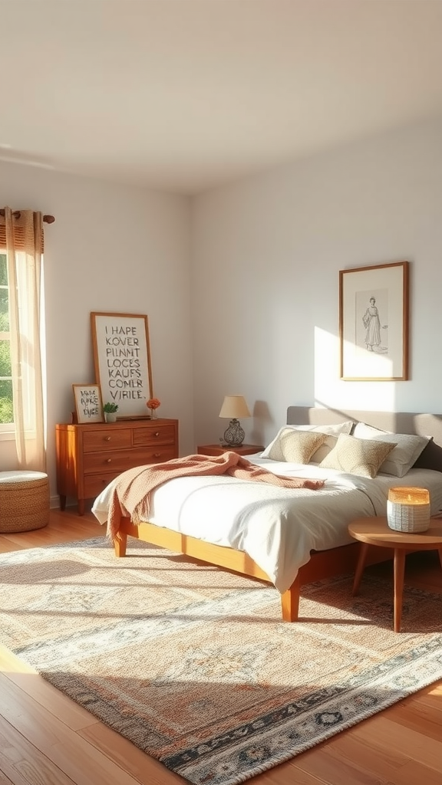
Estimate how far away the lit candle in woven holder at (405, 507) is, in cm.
343.8
